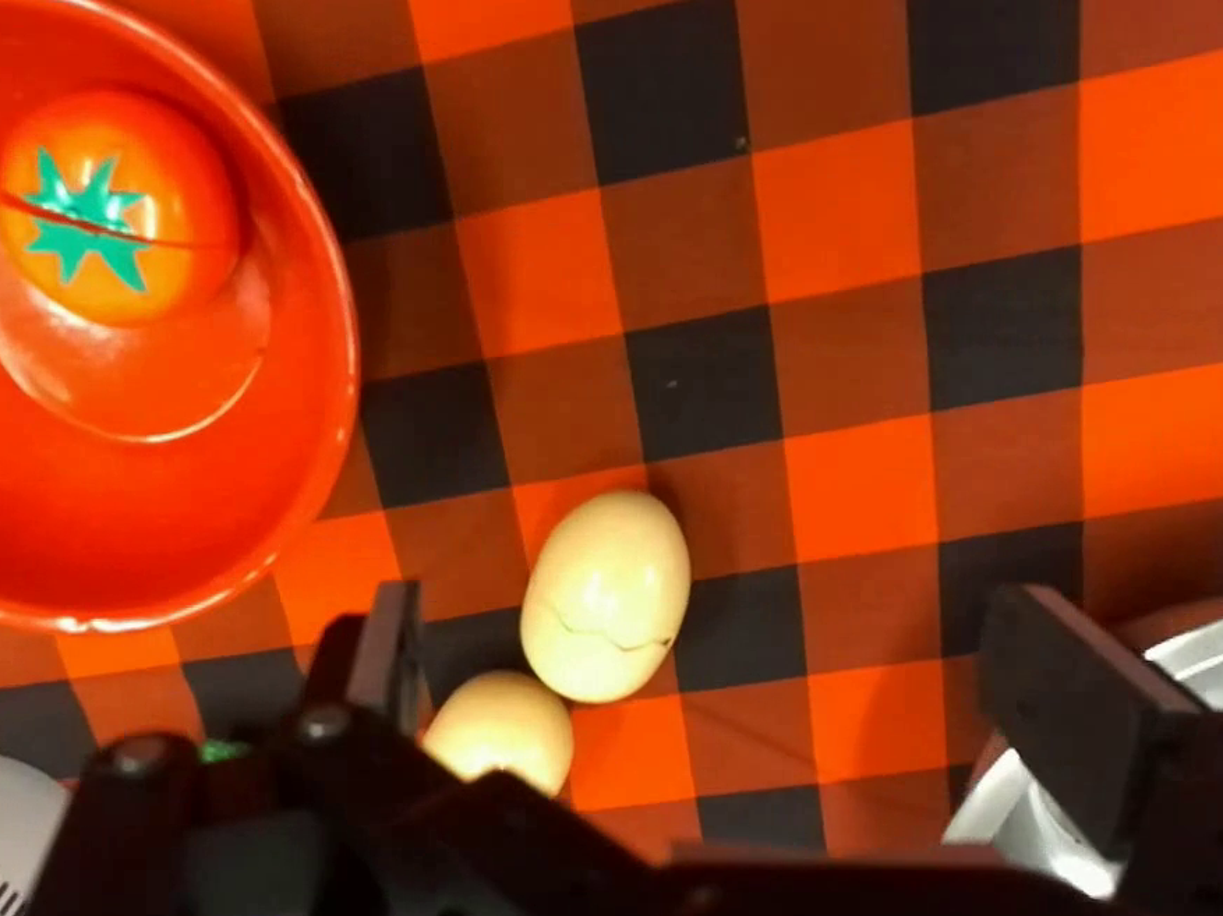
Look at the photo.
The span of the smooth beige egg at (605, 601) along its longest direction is 6.0 cm.
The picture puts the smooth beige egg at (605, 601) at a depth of 26.8 cm.
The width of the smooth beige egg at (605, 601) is 4.1 cm.
